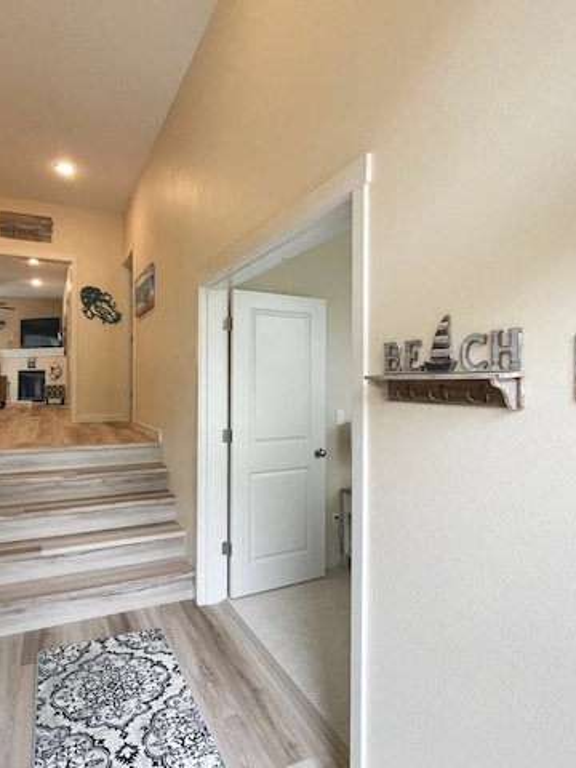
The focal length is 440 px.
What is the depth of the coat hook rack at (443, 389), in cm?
103.9
